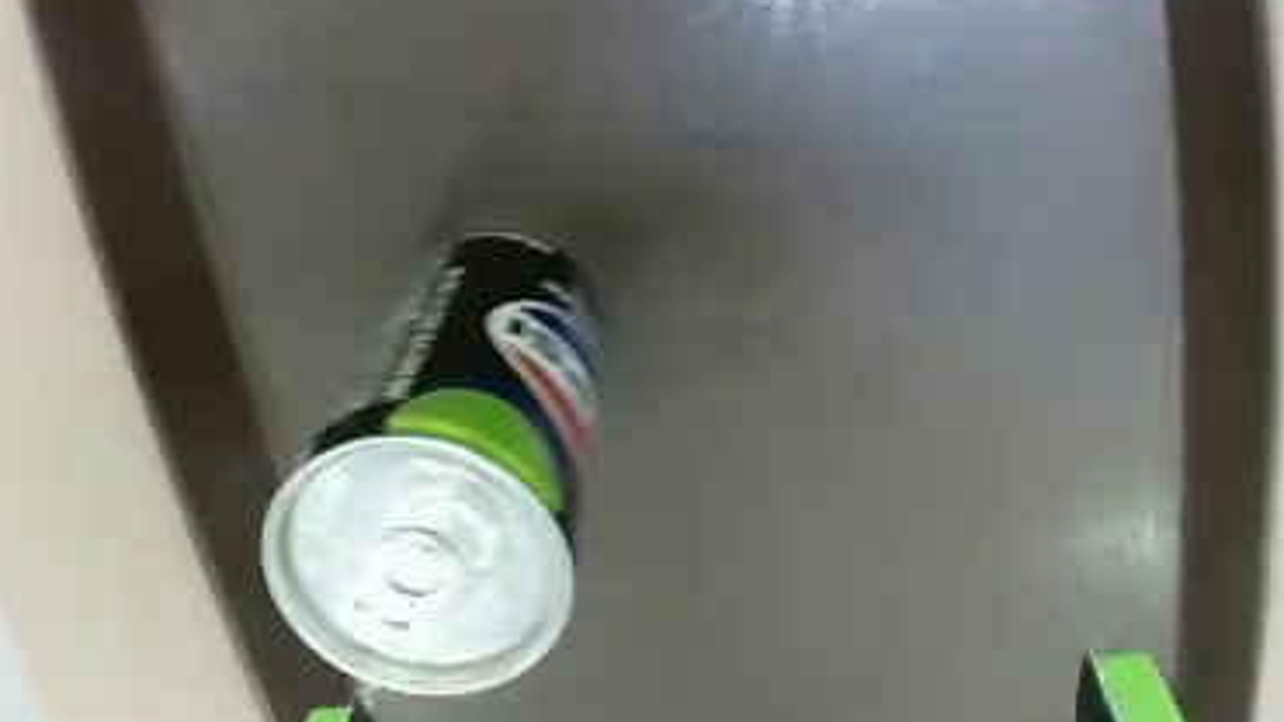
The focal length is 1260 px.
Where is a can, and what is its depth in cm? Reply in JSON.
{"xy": [418, 525], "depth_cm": 20.4}
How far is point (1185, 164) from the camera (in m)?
0.300
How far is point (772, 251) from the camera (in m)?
0.309
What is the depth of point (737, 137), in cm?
29.9
